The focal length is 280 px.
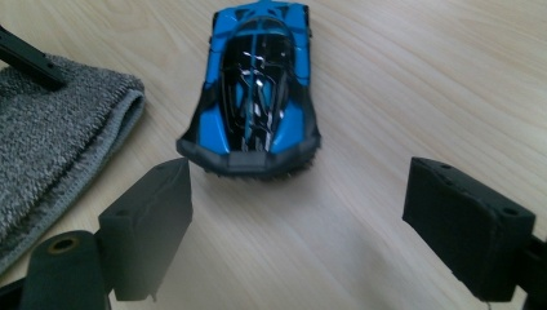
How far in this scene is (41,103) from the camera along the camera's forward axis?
173 millimetres

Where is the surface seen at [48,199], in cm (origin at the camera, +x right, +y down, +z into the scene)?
(-12.1, 2.4, 14.9)

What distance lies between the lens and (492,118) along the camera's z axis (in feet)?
0.518

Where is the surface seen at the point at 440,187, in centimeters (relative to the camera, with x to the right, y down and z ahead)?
(4.7, 0.9, 7.8)

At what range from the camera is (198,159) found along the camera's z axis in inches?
5.27

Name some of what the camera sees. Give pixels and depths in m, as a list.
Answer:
- car (258, 91): 0.148 m

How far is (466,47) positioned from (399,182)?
0.114m

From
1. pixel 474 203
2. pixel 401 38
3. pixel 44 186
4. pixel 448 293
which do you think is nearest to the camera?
pixel 474 203

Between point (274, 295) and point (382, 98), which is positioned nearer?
point (274, 295)

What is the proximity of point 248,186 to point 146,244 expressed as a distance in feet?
0.293

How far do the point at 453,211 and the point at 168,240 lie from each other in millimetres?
78

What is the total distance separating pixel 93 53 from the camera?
226mm

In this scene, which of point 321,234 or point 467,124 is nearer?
point 321,234

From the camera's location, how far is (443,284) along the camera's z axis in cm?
12.2

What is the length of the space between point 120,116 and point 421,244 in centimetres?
17.3

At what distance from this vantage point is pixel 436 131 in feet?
0.519

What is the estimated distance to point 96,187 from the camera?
16.4 centimetres

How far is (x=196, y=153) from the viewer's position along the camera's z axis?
0.134m
